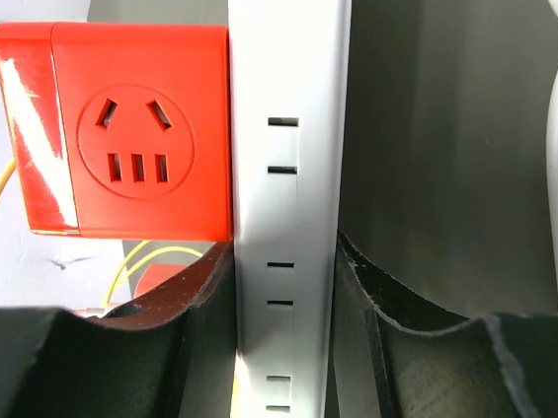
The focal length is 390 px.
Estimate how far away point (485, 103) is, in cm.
11.3
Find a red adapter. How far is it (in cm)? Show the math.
Position in the image: (117, 106)
Opposite edges: (10, 132), (228, 132)
Span in the image = 228 − 10 = 218 px
Physical span ≈ 5.9 cm
Distance = focal length × physical span ÷ span in the image = 390 × 5.9 ÷ 218 = 10.6 cm
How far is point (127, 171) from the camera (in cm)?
10.6
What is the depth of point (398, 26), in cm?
13.5
